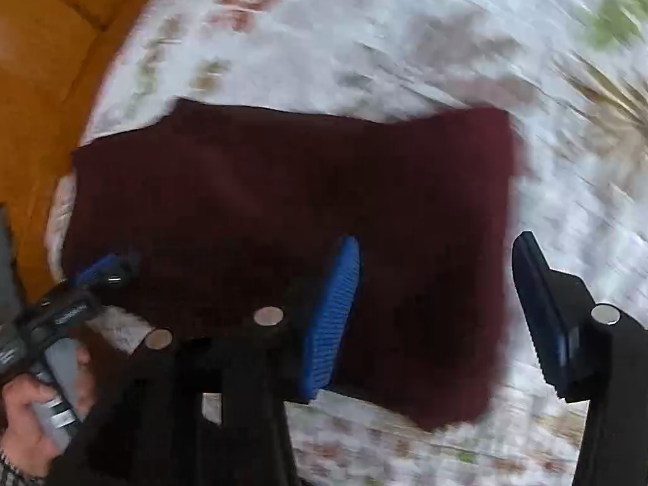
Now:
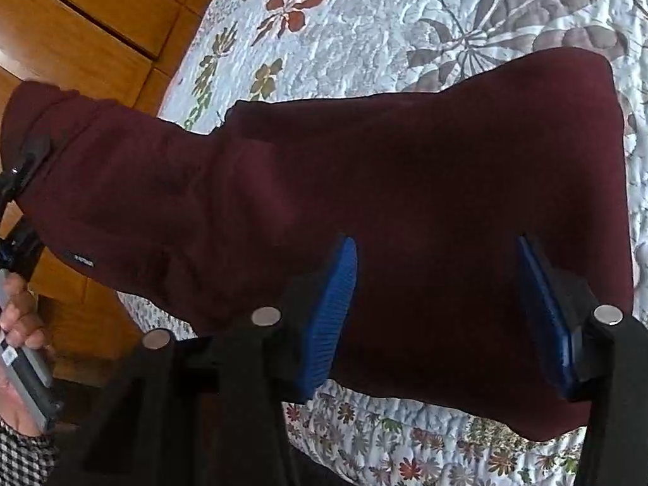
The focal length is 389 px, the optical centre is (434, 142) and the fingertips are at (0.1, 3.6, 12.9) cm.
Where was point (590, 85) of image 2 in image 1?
[496, 140]
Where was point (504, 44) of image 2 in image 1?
[431, 82]
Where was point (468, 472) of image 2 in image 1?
[378, 456]
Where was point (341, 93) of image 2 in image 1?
[277, 104]
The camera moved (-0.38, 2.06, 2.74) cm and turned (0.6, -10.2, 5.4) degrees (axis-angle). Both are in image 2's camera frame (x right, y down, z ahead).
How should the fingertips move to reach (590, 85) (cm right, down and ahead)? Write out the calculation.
Same point in image 1: (496, 140)
Lens distortion: too large to triangulate
Estimated depth ≈ 14.9 cm
Right of the camera ≈ 6.4 cm
Down from the camera ≈ -2.4 cm
From the fingertips = (right, down, depth) - fingertips = (6.4, -2.4, 14.9) - (0.1, 3.6, 12.9) = (6.3, -6.0, 2.0) cm
Is that point where the fingertips would close? no
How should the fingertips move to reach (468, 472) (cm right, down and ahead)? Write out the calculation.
Same point in image 1: (378, 456)
Lens distortion: too large to triangulate
Estimated depth ≈ 13.5 cm
Right of the camera ≈ 1.6 cm
Down from the camera ≈ 15.7 cm
From the fingertips = (right, down, depth) - fingertips = (1.6, 15.7, 13.5) - (0.1, 3.6, 12.9) = (1.5, 12.1, 0.6) cm
Is that point where the fingertips would close? no
